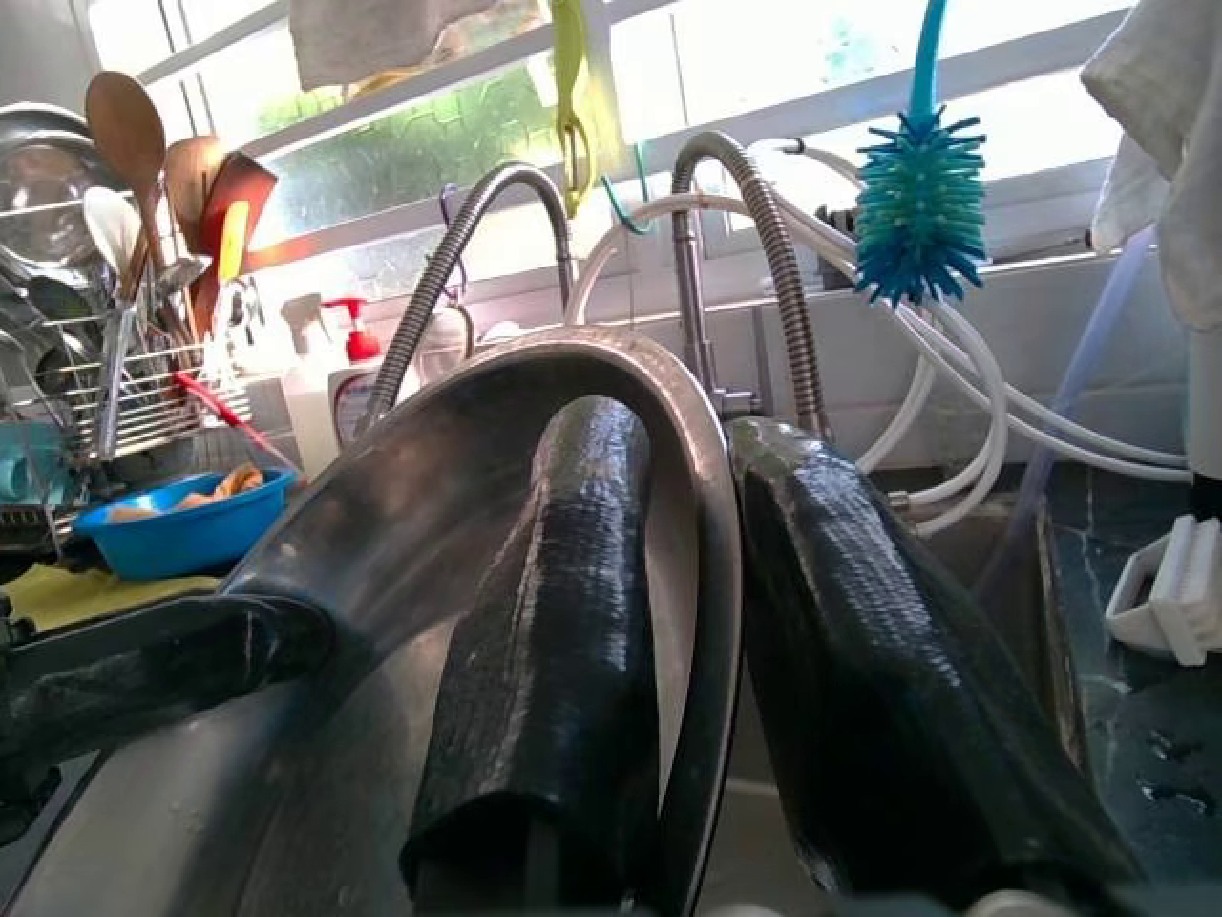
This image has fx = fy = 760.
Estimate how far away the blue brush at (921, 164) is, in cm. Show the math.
Real size ≈ 12.5 cm
Edges: (921, 35), (921, 300)
Size in pixels = 300 − 35 = 265 px
Depth = focal length × real size ÷ size in pixels = 760 × 12.5 ÷ 265 = 35.8 cm
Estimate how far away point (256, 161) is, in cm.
73.3
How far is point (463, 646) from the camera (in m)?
0.06
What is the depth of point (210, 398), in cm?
73.2
